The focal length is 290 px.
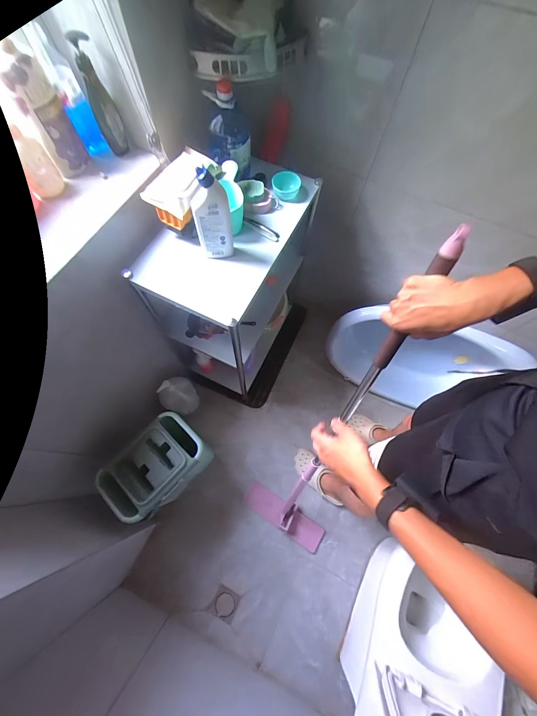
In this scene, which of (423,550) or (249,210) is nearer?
(423,550)

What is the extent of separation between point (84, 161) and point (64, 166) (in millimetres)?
48

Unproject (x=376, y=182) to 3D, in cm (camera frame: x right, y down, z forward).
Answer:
(34.8, -56.9, 92.4)

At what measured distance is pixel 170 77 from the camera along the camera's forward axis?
732 millimetres

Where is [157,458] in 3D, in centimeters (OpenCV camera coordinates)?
(-36.7, 33.2, 94.4)

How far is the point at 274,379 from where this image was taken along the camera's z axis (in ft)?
4.951

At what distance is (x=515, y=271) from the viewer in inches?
14.06

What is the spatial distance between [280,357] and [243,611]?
1.095 metres

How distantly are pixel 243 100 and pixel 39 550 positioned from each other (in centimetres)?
123.0

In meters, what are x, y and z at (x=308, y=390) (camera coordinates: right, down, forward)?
(0.207, 0.168, 1.482)

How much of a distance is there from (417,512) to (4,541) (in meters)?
0.883

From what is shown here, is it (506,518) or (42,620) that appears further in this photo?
(42,620)

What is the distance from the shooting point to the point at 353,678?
3.386 ft

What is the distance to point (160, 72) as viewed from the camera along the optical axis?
2.387 ft

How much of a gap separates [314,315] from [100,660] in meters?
1.486

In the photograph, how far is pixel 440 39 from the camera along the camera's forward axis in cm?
61.5

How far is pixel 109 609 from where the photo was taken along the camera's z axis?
0.968 meters

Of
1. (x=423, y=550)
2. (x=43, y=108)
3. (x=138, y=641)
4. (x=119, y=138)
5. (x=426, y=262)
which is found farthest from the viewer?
(x=426, y=262)

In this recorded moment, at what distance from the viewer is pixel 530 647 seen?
0.816 feet

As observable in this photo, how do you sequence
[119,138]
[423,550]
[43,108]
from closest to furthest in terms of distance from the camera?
[423,550] < [43,108] < [119,138]

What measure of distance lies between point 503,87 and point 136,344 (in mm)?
1187

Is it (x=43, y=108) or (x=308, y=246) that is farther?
(x=308, y=246)

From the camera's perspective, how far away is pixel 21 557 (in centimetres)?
62.8
